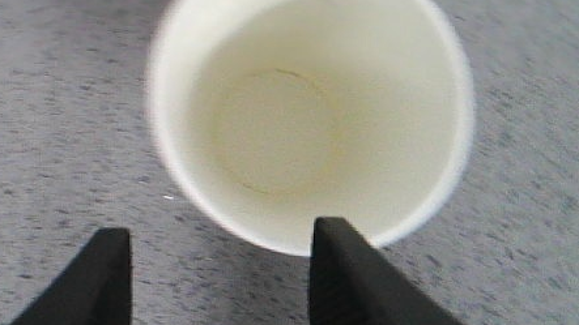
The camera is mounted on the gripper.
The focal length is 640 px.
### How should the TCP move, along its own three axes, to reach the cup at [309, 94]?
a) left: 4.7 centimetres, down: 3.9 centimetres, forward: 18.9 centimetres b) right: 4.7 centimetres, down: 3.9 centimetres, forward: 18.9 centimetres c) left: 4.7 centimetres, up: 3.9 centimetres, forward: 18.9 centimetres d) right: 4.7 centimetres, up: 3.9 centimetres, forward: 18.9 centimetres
b)

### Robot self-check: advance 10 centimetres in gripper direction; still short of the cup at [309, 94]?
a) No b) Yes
b)

